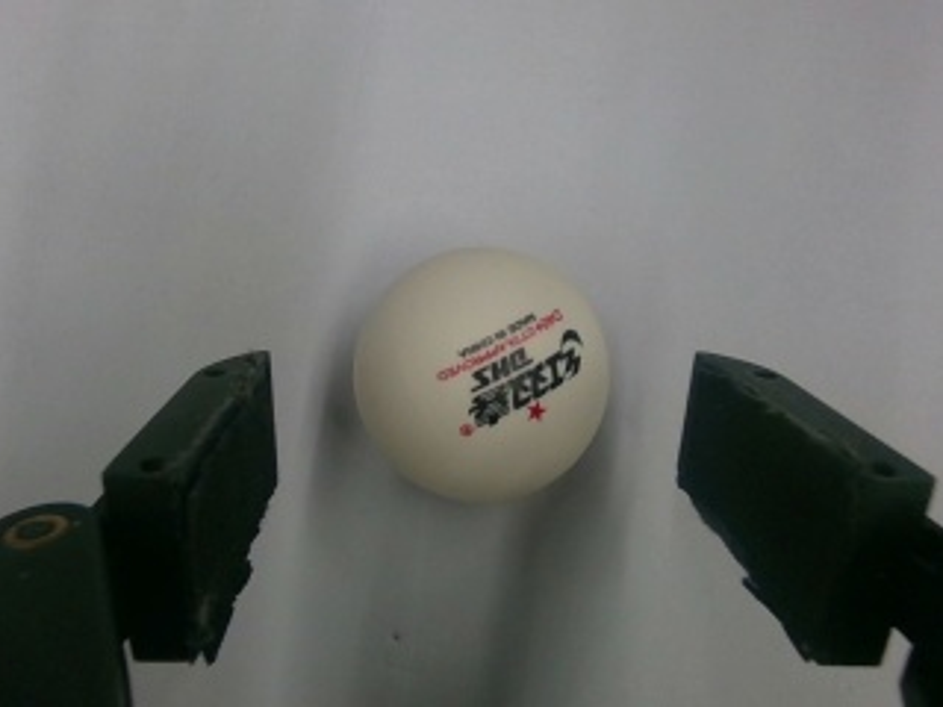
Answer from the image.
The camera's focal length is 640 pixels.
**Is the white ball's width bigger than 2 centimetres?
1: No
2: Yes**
2: Yes

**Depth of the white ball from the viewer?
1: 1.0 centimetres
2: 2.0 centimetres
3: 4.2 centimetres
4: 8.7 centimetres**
4: 8.7 centimetres

